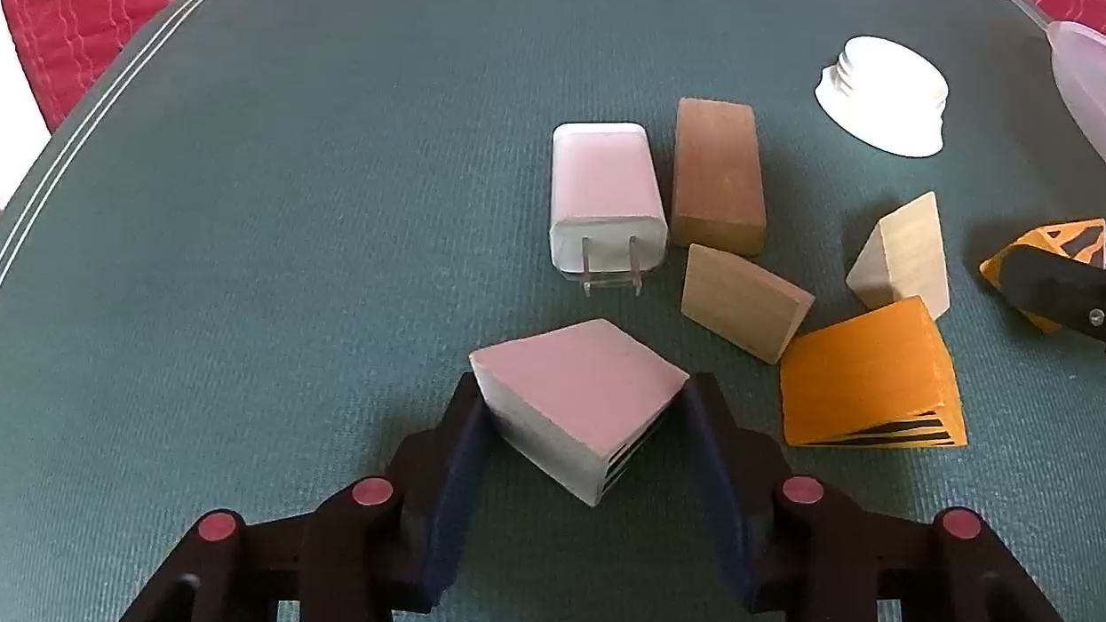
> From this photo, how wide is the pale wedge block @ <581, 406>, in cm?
3.3 cm
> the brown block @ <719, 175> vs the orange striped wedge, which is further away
the brown block
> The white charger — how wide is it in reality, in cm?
2.9 cm
